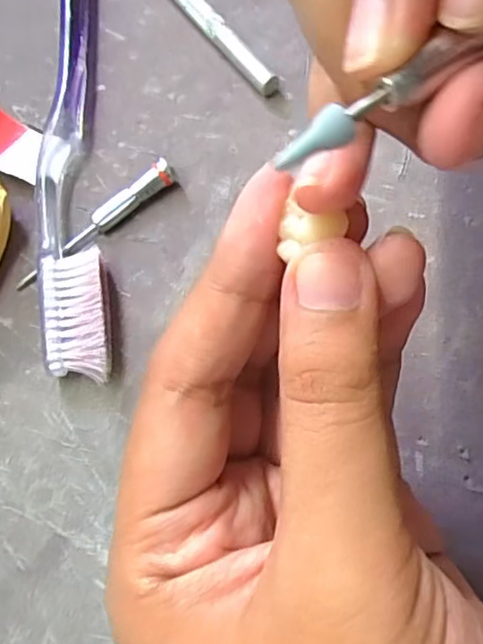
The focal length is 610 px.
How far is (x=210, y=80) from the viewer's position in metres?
0.21

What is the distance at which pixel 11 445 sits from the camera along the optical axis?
0.564 feet

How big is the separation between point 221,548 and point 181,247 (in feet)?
0.34

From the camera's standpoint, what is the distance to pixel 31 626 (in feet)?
0.52

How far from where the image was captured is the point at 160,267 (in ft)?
0.62

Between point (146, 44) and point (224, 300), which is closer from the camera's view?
point (224, 300)

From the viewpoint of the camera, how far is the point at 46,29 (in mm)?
222

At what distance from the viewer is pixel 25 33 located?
0.22 m

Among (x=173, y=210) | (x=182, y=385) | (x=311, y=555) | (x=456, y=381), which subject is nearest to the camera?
(x=311, y=555)

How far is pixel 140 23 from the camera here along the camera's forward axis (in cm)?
22.0

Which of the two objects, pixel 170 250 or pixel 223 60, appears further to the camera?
pixel 223 60

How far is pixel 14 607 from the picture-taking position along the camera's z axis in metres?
0.16

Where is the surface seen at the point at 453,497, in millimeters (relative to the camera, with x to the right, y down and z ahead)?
(57, 47, 163)

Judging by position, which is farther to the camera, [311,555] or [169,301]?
[169,301]

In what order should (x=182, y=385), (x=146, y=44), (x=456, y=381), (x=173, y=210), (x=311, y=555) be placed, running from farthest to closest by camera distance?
(x=146, y=44)
(x=173, y=210)
(x=456, y=381)
(x=182, y=385)
(x=311, y=555)

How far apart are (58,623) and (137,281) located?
9.5 cm

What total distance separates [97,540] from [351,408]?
0.321 feet

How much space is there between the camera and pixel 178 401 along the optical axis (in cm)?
10.9

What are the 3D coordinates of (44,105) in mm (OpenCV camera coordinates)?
(-69, -76, 211)

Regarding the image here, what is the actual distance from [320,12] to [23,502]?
14.1cm

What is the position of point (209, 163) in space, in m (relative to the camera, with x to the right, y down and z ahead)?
(-0.011, -0.053, 0.200)
